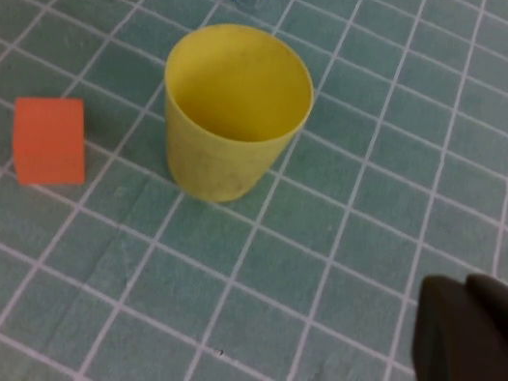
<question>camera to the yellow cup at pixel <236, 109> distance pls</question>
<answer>36.6 cm</answer>
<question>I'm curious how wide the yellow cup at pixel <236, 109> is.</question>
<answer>7.5 cm</answer>
